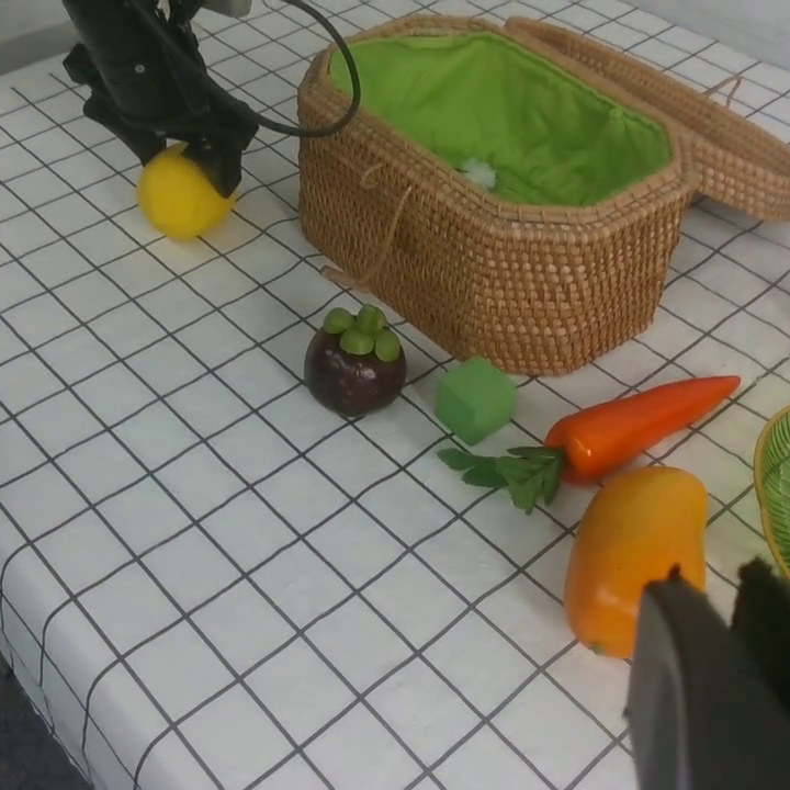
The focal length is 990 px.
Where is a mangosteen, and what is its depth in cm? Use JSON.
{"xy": [353, 369], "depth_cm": 59.7}
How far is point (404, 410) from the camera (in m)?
0.632
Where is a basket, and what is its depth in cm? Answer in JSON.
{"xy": [753, 171], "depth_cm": 66.6}
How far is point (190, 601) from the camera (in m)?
0.536
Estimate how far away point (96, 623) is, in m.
0.529
